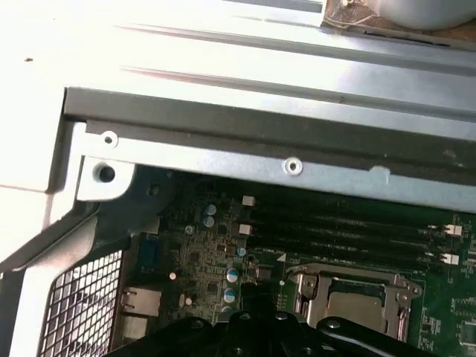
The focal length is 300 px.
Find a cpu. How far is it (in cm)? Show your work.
Position in the image: (355, 306)
Edge pixels: (328, 300), (382, 315)
Size in pixels = sqrt((382 - 328)^2 + (315 - 300)^2) = 56 px
True size ≈ 4.1 cm
Depth = focal length * true size / size in pixels = 300 * 4.1 / 56 = 22.0 cm
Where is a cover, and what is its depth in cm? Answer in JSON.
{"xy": [306, 286], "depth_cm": 21.5}
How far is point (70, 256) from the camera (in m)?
0.093
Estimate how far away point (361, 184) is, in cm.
7.8
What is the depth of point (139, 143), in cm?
7.9
